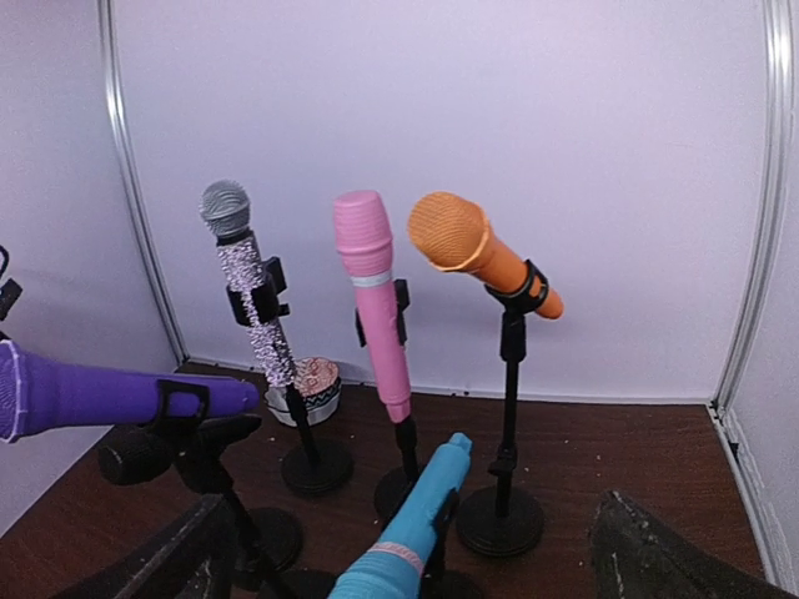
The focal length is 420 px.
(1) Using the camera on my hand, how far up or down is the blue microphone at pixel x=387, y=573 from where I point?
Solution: down: 12.6cm
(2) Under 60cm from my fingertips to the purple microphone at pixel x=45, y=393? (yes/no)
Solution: yes
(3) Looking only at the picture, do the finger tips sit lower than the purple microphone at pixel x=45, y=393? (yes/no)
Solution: yes
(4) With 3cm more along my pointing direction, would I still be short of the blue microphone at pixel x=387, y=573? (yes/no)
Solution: yes
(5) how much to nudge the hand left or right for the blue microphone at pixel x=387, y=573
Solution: left: 1.2cm
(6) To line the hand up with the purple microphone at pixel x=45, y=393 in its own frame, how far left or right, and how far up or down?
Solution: left: 22.9cm, then down: 4.7cm
